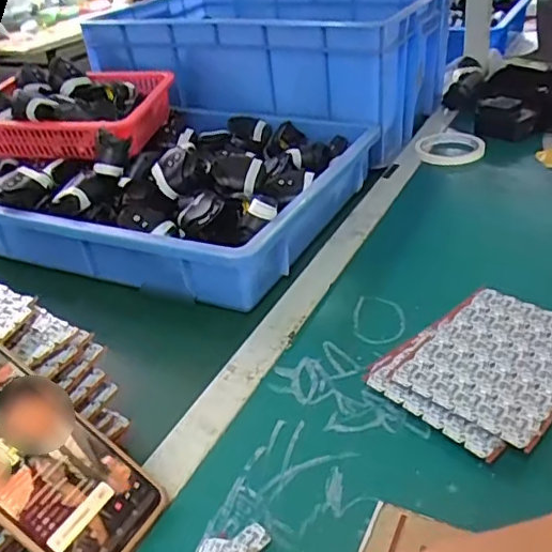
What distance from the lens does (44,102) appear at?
0.753 metres

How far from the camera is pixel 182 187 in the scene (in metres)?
0.663

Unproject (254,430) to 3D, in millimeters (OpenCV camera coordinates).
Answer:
(-16, 117, 463)

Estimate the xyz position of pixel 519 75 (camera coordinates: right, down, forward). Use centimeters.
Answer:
(41.6, -34.3, 101.3)

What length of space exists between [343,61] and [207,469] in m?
0.584

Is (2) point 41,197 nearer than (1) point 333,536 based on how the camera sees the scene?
No

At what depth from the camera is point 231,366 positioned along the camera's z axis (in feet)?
1.737

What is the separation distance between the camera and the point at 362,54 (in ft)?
2.597

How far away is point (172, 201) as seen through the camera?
26.55 inches

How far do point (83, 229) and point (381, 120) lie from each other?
44.9 centimetres

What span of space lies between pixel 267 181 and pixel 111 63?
45.6 centimetres

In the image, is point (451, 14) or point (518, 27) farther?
point (518, 27)

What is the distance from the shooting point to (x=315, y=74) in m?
0.839

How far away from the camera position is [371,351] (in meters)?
0.526

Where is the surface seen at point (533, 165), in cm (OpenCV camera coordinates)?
(34.7, -14.9, 80.2)

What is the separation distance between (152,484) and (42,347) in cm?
12.9

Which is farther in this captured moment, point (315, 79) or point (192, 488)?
point (315, 79)

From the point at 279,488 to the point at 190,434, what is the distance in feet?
0.278

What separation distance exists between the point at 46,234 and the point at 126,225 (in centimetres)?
11.3

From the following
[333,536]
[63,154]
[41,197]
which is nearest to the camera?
[333,536]

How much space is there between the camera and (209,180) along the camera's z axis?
68.2 cm

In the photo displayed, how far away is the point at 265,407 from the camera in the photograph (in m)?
0.484

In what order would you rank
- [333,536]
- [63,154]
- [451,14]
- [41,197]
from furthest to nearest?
[451,14]
[63,154]
[41,197]
[333,536]
